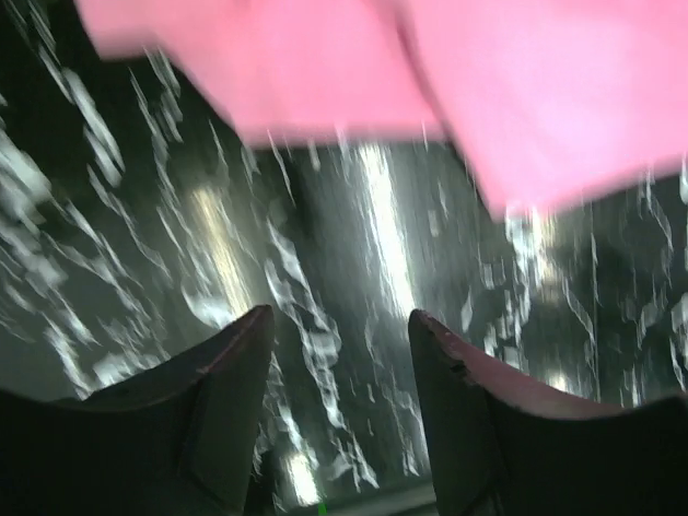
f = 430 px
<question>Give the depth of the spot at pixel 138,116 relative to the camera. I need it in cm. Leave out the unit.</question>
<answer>24.8</answer>
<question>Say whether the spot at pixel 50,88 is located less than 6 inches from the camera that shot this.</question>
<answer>no</answer>
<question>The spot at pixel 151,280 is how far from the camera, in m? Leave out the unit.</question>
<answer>0.274</answer>
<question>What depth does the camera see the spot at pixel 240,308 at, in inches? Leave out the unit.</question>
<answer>11.3</answer>
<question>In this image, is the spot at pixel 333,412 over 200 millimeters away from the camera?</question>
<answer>yes</answer>
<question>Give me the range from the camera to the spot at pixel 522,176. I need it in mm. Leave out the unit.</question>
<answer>281</answer>
